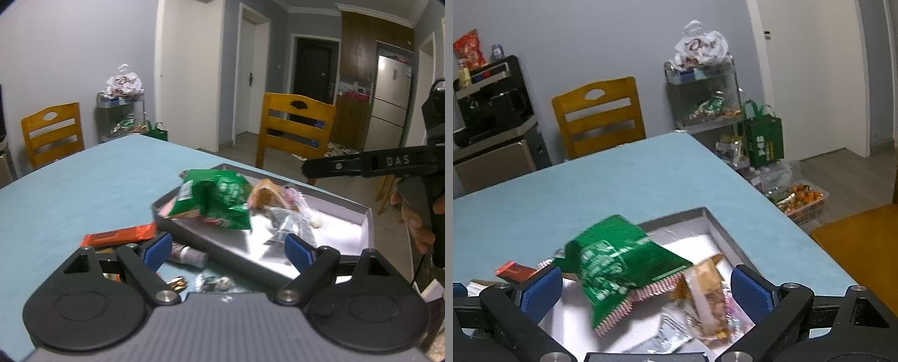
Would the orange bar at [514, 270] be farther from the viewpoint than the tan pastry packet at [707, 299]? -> yep
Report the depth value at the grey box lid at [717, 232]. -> Around 33.8 cm.
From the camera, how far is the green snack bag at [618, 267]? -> Around 25.0 cm.
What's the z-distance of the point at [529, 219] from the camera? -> That's 52.4 cm.
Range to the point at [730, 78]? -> The camera is 156.3 cm from the point at [730, 78].
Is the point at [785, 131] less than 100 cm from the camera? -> nope
